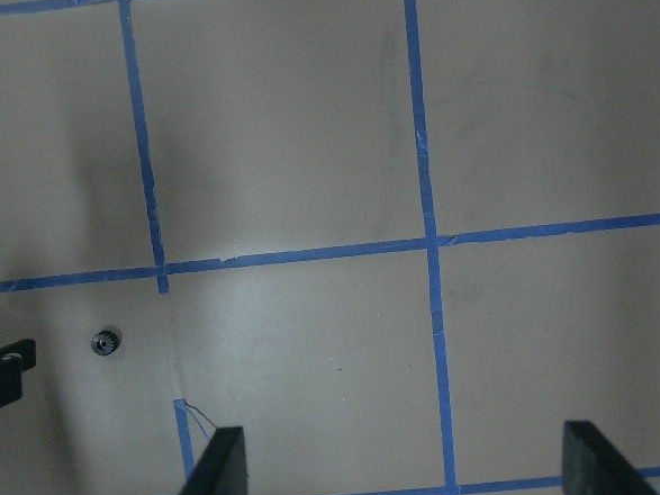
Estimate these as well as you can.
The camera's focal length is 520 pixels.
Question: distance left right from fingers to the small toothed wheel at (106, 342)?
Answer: 25 centimeters left.

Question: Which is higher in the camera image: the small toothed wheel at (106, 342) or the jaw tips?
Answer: The small toothed wheel at (106, 342).

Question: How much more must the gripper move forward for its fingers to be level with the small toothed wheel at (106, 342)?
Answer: About 31 centimeters.

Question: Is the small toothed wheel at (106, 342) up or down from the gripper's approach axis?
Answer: Down.

